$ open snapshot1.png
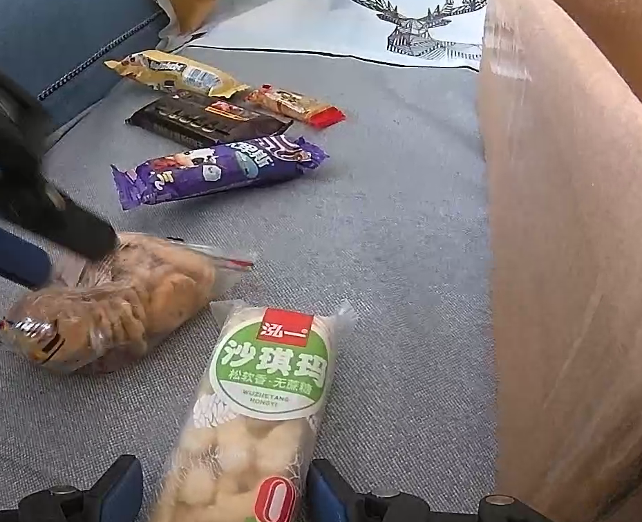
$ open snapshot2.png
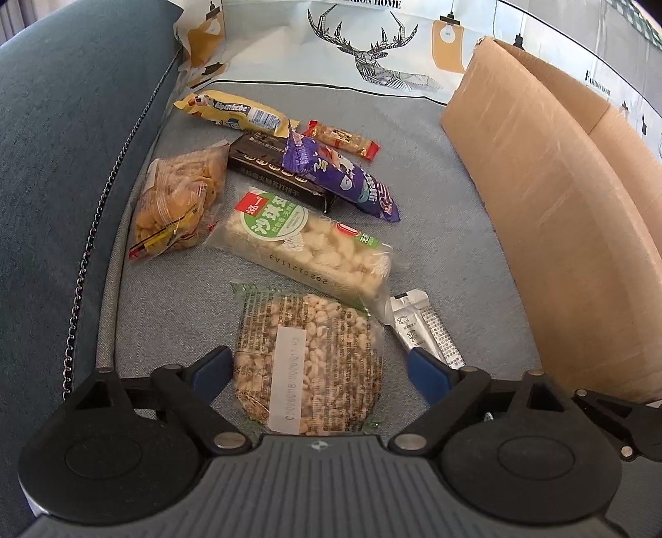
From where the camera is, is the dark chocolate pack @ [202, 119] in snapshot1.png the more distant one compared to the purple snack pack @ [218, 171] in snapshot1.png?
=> Yes
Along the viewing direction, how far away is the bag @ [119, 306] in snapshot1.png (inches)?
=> The estimated depth of the bag @ [119, 306] in snapshot1.png from the camera is 7.4 in.
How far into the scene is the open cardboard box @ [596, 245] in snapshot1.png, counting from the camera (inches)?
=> The image puts the open cardboard box @ [596, 245] in snapshot1.png at a depth of 4.0 in.
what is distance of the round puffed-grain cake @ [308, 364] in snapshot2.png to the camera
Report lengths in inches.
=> The image puts the round puffed-grain cake @ [308, 364] in snapshot2.png at a depth of 5.9 in.
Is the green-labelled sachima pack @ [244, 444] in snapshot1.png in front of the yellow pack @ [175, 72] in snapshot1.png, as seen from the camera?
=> Yes
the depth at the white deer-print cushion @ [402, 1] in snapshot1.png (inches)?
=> The estimated depth of the white deer-print cushion @ [402, 1] in snapshot1.png from the camera is 21.0 in.
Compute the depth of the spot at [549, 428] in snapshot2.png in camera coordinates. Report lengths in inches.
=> Seen from the camera, the spot at [549, 428] in snapshot2.png lies at a depth of 2.0 in.
